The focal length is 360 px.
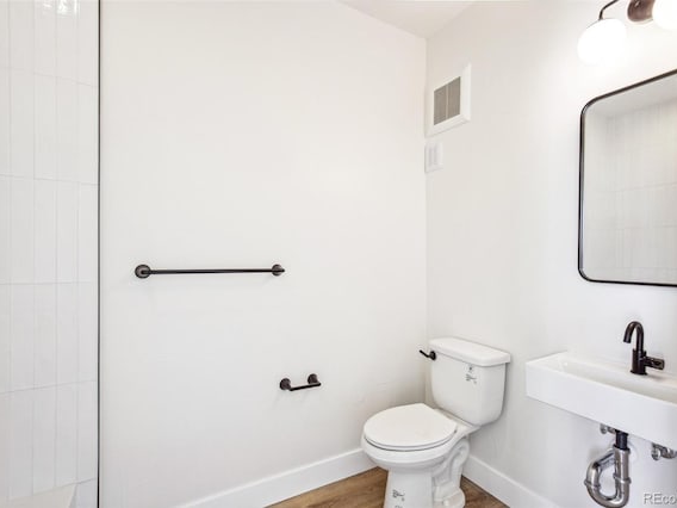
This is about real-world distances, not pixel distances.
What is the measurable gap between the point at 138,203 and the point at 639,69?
1.86 m

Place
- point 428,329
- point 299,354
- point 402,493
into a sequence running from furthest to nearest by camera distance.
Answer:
point 428,329
point 299,354
point 402,493

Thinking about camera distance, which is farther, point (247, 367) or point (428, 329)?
point (428, 329)

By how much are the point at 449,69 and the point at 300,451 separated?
212cm

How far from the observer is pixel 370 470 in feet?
6.35

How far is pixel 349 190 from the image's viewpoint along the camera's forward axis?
1904 millimetres

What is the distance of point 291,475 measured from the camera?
1.73m

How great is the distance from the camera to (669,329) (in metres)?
1.15

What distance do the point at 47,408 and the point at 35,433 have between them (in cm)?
9

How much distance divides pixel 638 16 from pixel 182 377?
6.79 ft

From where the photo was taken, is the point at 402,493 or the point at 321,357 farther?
the point at 321,357

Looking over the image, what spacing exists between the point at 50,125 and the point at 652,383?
214 cm

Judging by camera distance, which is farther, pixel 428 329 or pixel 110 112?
pixel 428 329

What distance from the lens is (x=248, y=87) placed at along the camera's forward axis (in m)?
1.63

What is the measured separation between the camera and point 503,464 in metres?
1.68

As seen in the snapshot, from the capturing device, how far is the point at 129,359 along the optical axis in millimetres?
1408

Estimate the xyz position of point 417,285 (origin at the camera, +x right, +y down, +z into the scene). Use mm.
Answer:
(460, 184, 2113)

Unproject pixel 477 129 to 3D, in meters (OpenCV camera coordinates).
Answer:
(0.69, -0.62, 1.80)

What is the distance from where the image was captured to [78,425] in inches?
51.3

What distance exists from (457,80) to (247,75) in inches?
42.2

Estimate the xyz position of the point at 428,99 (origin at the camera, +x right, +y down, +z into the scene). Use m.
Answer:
(0.52, -0.89, 2.09)

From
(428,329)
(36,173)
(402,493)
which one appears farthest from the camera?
(428,329)

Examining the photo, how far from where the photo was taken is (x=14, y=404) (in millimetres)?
1223
